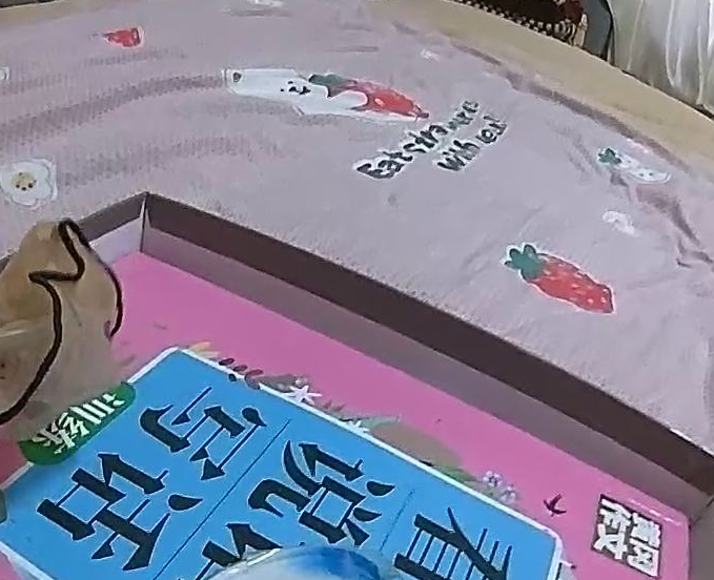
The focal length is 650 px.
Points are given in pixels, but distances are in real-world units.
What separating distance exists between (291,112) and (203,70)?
0.319ft

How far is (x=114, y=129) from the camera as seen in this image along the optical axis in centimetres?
39.8

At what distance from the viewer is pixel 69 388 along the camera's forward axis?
15.0cm

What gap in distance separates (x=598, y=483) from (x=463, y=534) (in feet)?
0.25

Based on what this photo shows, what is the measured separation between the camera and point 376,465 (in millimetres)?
222

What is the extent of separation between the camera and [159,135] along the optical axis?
15.99 inches

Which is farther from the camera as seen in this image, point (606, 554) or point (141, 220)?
point (141, 220)

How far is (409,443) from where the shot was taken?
23.8 cm

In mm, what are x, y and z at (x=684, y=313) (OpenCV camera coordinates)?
(233, 6, 419)

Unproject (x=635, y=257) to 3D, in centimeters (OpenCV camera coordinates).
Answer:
(21.3, -3.2, 46.3)

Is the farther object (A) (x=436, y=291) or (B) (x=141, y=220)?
(A) (x=436, y=291)

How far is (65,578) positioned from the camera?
15.1 centimetres

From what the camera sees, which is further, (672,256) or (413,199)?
(672,256)

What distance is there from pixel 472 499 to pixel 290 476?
0.07 metres

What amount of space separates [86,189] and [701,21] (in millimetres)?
2597

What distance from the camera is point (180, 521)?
179 millimetres

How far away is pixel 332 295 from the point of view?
28.5 cm

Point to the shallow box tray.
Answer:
(440, 322)
